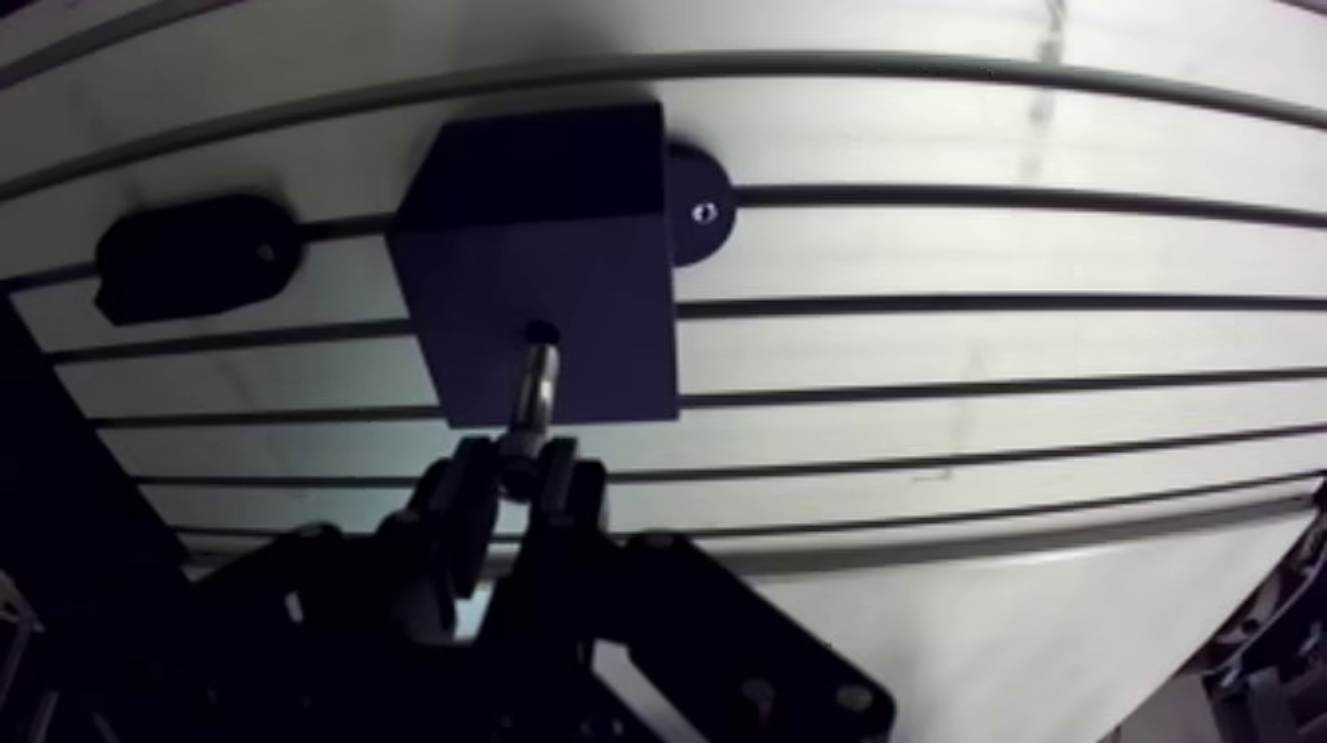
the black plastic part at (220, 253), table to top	0.024 m
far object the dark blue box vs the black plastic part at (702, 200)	The black plastic part
